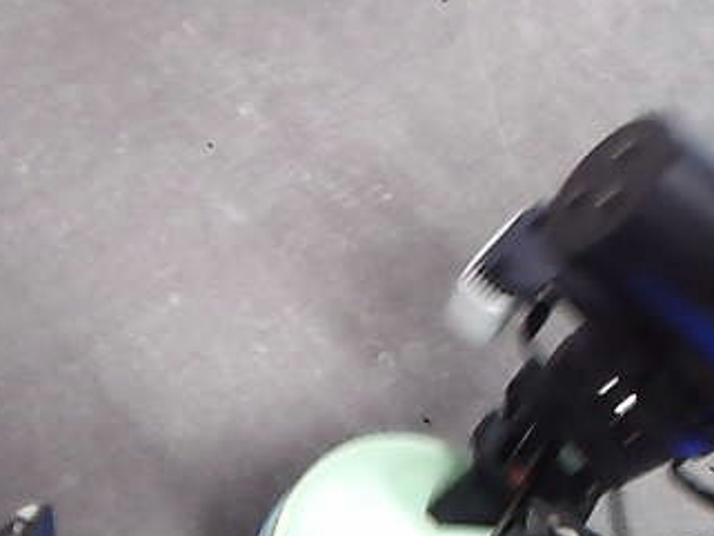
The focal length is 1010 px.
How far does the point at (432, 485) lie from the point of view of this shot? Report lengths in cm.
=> roughly 47.3 cm
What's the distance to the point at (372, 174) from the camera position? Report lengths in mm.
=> roughly 687 mm
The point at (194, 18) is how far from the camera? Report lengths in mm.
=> roughly 747 mm
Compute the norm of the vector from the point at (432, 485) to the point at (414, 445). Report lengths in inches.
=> roughly 0.8 in
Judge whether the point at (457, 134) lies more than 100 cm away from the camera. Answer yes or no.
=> no
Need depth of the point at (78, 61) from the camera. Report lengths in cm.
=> roughly 71.1 cm
